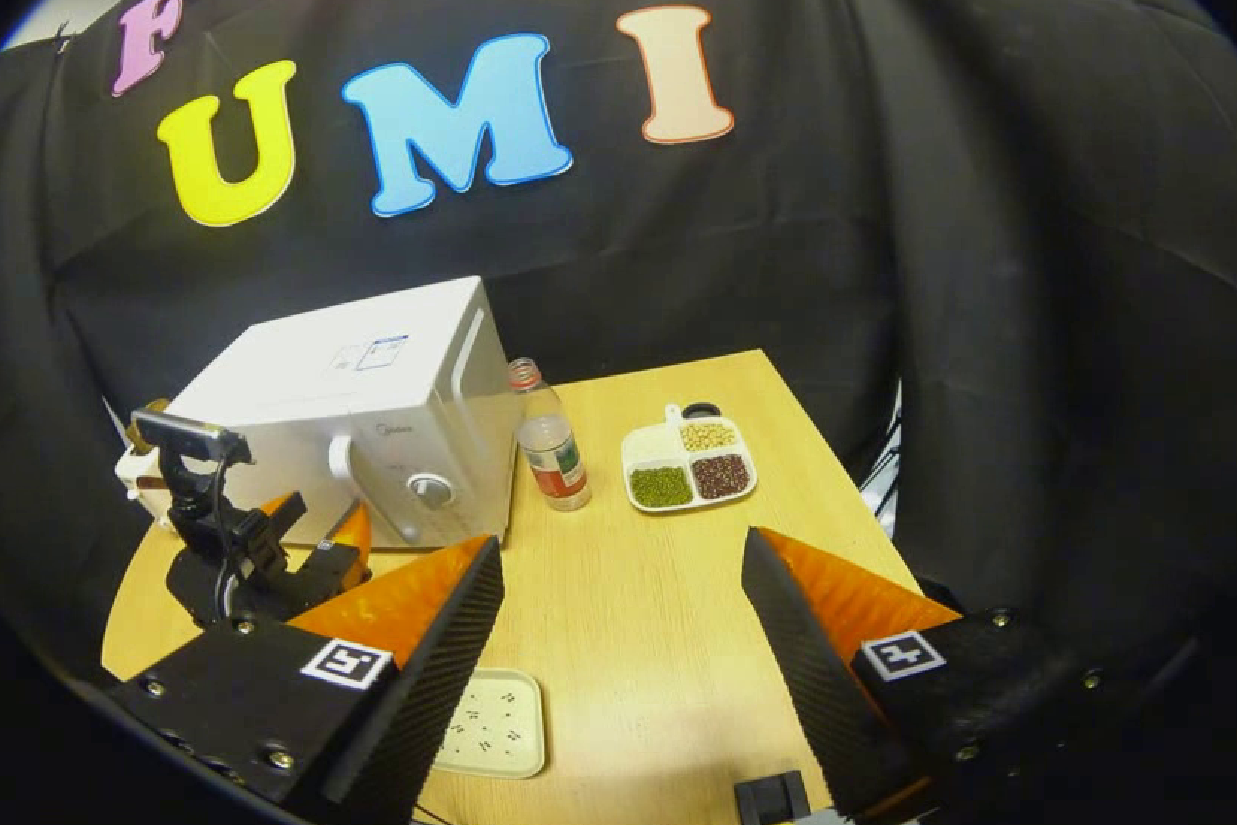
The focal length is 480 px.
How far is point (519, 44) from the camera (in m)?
0.636
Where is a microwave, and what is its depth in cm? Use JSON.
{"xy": [357, 387], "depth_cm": 40.1}
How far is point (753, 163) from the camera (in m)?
0.759
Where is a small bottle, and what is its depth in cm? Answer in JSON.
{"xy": [544, 435], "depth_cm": 48.8}
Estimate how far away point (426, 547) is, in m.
0.482
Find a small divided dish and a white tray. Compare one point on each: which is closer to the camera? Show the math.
Small divided dish: pixel (716, 477), depth ~ 53.9 cm
White tray: pixel (650, 447), depth ~ 60.3 cm
Comparison: 53.9 < 60.3
Closer to the camera: small divided dish
